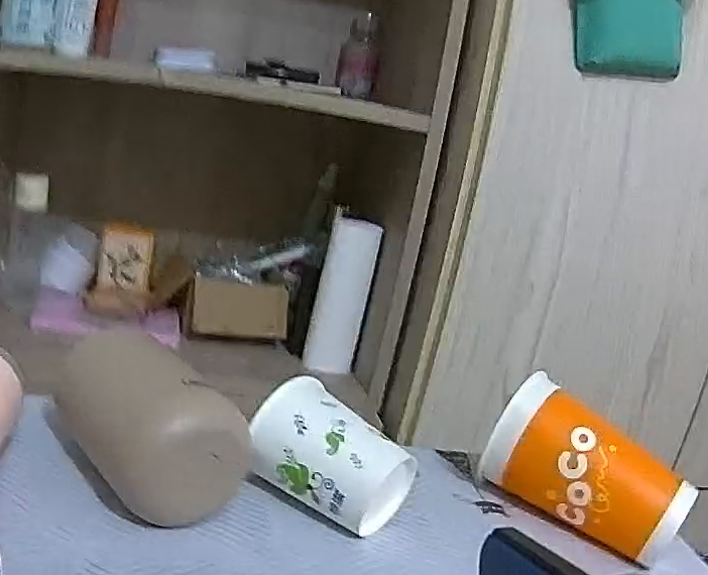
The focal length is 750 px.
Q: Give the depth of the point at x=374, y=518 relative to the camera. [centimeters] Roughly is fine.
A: 42 centimeters.
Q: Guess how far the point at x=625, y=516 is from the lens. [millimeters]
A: 444 millimeters.
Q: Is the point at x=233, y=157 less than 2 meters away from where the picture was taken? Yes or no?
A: Yes.
